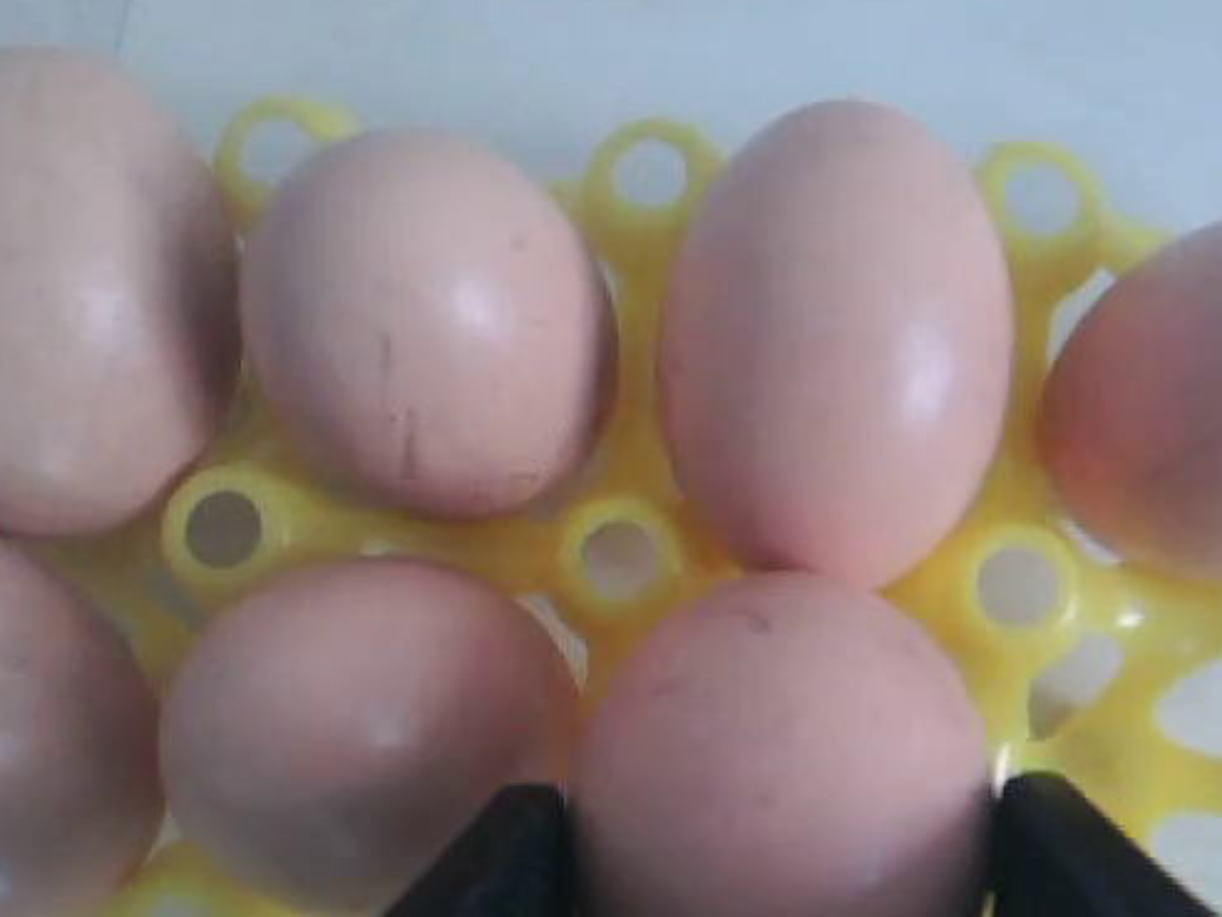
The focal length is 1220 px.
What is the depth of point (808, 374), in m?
0.129
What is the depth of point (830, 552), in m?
0.141
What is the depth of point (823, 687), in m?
0.109
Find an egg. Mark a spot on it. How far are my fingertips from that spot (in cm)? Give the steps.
Where the fingertips would meet: pixel (778, 876), depth ≈ 12.0 cm
Egg: pixel (835, 336), depth ≈ 12.8 cm
Ahead = object depth - fingertip depth = 12.8 - 12.0 = 0.8 cm
Right of the fingertips ≈ 0.6 cm
Down from the fingertips ≈ -5.4 cm
Straight-line distance = sqrt(ahead^2 + right^2 + down^2) = sqrt(0.8^2 + 0.6^2 + (-5.4)^2) = 5.5 cm
